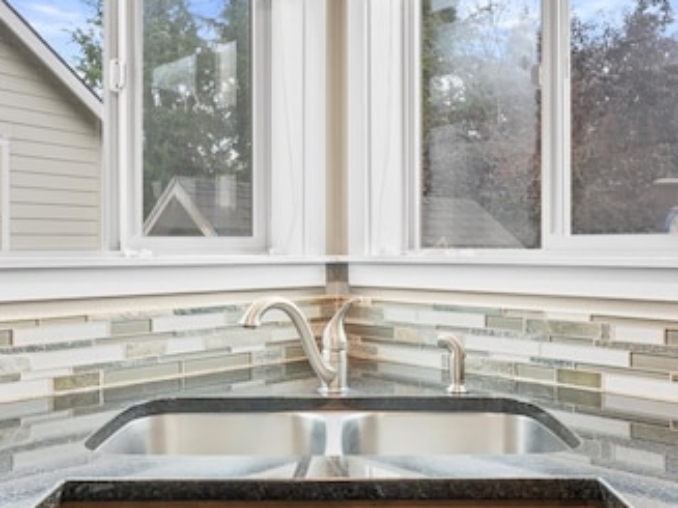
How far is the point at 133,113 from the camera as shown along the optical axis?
1943 mm

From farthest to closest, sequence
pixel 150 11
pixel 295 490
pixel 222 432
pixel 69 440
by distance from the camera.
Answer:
1. pixel 150 11
2. pixel 222 432
3. pixel 69 440
4. pixel 295 490

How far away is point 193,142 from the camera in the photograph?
2.09 m

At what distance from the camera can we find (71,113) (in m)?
1.84

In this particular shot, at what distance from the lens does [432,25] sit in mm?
2196

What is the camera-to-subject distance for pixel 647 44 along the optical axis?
1.77 m

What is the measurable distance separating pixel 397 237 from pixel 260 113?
51 centimetres

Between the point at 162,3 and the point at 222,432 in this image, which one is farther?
the point at 162,3

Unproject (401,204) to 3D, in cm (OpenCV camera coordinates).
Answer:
(17, -14, 222)

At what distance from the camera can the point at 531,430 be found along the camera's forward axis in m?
1.60

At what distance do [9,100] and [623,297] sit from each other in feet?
4.44

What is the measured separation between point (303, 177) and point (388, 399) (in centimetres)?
76

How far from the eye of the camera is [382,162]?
7.27ft

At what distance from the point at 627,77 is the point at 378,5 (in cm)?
73

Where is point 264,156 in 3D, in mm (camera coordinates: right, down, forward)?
(-207, -270, 2233)

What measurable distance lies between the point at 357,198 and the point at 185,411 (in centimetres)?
82

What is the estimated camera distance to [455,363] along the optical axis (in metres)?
1.72

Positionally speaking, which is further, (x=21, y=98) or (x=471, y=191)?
(x=471, y=191)

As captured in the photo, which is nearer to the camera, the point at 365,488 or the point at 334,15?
the point at 365,488

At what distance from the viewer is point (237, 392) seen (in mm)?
1720

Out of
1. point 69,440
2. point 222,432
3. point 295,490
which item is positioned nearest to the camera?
point 295,490

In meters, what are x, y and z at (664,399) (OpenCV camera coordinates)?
(0.64, 0.28, 1.59)

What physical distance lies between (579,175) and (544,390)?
514mm
